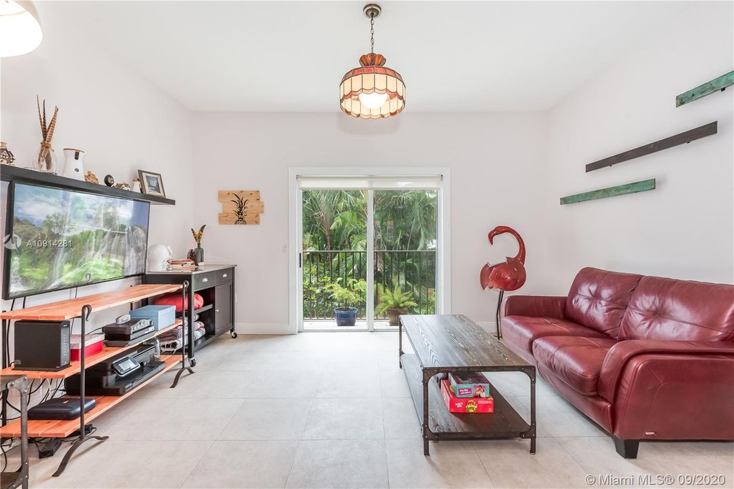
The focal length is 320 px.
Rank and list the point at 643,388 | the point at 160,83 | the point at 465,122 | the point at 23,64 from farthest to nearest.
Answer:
the point at 465,122, the point at 160,83, the point at 23,64, the point at 643,388

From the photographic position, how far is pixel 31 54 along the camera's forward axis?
6.66 ft

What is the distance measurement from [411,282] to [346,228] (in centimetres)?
111

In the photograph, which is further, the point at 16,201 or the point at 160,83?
the point at 160,83

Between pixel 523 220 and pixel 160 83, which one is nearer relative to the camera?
pixel 160 83

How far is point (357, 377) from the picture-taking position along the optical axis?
8.90 feet

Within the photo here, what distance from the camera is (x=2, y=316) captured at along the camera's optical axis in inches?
67.1

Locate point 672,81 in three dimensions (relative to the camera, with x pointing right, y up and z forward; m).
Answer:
(2.23, 1.19, 2.35)

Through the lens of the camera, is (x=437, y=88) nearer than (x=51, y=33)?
No

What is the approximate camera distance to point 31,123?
2.03 m

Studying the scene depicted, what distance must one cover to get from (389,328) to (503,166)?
250cm

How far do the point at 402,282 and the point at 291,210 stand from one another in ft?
5.50

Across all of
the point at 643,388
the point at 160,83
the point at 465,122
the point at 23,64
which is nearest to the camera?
the point at 643,388

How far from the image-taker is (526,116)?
3967 mm

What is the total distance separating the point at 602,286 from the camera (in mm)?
2658

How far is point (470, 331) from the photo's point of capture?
7.88 ft

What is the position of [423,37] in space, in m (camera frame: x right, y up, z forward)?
(0.44, 1.62, 2.50)

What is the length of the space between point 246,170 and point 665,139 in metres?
4.01

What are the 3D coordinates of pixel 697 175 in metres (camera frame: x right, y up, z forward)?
(2.23, 0.47, 2.16)

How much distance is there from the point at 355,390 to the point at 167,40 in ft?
10.3

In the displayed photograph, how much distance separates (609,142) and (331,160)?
2.85 meters

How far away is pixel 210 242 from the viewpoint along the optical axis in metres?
3.96

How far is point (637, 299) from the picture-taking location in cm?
230
